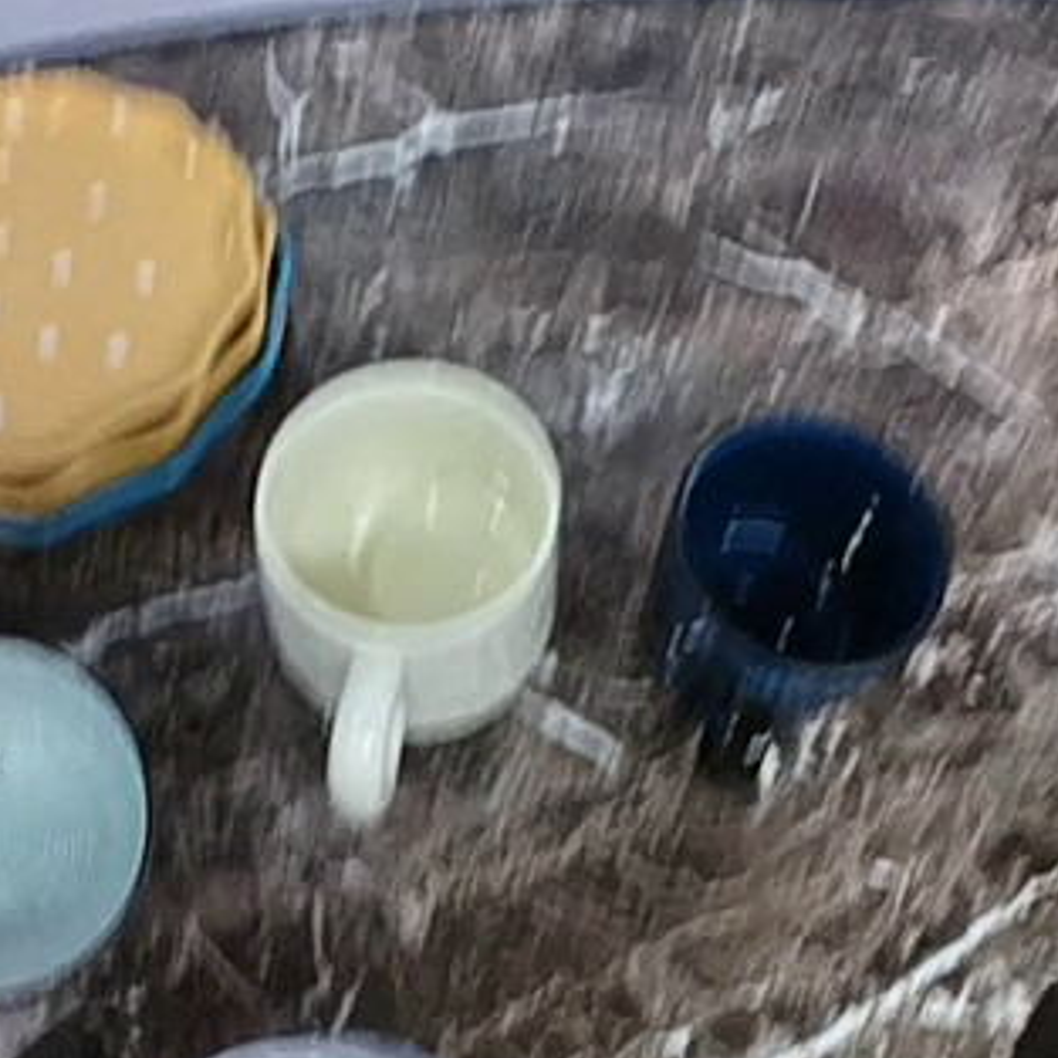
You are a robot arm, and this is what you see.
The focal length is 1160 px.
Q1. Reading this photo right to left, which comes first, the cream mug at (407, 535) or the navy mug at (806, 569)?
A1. the navy mug

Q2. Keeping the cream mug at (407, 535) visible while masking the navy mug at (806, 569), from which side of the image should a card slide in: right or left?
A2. right

